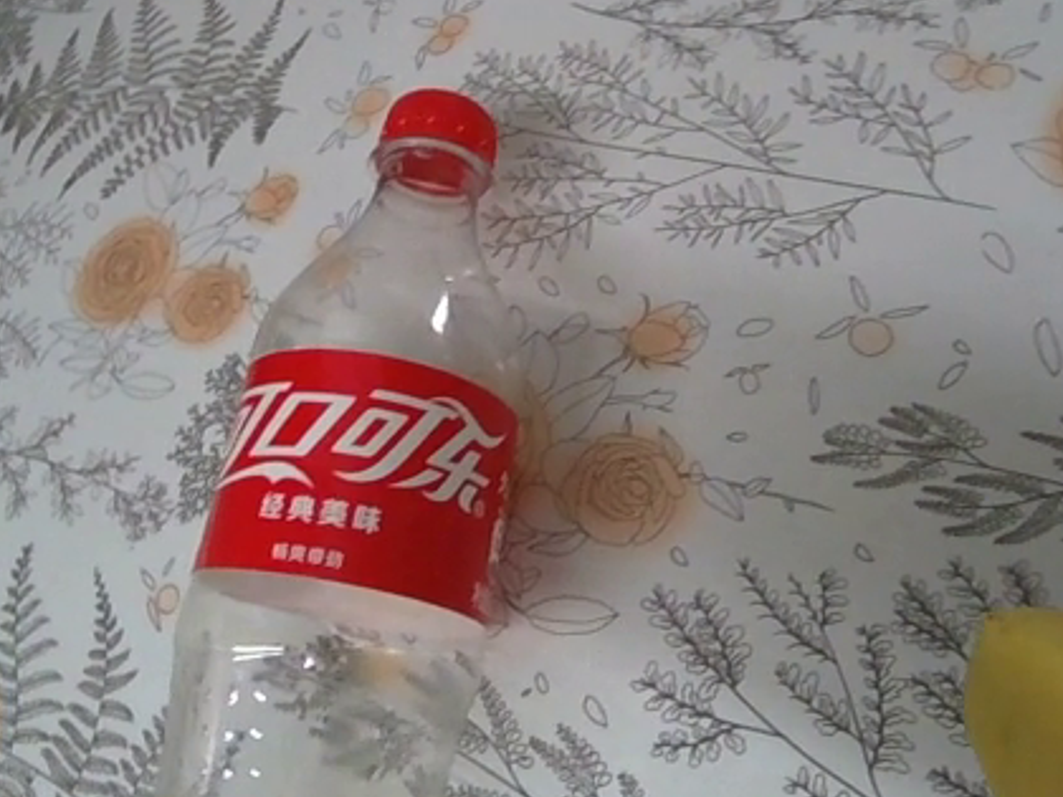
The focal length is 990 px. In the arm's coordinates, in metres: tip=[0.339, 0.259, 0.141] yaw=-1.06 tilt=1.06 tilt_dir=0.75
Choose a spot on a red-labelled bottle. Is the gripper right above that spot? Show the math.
Red-labelled bottle: pixel (282, 717)
Going straight down, the gripper lands at: (721, 794)
Error right in the image ≈ -0.094 m
Error up in the image ≈ 0.019 m
Image right, in the arm's axes = (cos(yaw), sin(yaw)) = (cos(-1.06), sin(-1.06)) = (0.489, -0.872)
Image up, in the arm's axes = (-sin(yaw), cos(yaw)) = (0.872, 0.489)
Move = error right * image right + error up * image up = -0.094 * (0.489, -0.872) + 0.019 * (0.872, 0.489) = (-0.029, 0.091) m
Goal = tip + move = (0.339, 0.259) + (-0.029, 0.091) = (0.310, 0.350) m
Distance to move = sqrt((-0.029)^2 + 0.091^2) = 0.096 m
Lined up (within 0.02 m)? 0.096 >= 0.02, so no
